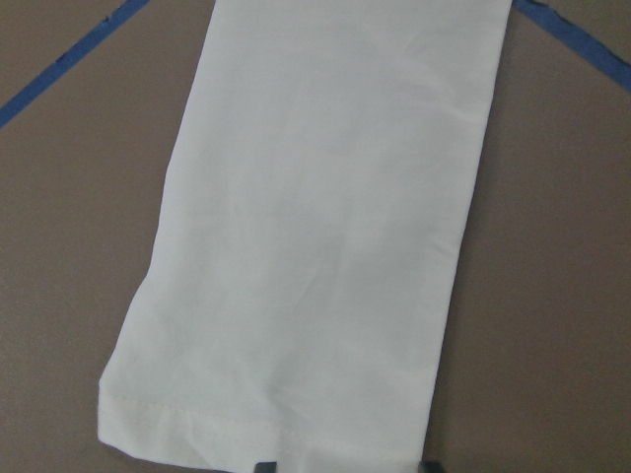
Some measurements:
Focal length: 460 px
The surface at 175,370 is less than 3 inches from camera, true?
Nope

The surface at 221,47 is less than 20 inches from camera, true?
Yep

The surface at 237,186 is less than 6 inches from camera, true?
Nope

The surface at 116,124 is less than 10 inches from camera, true?
Yep

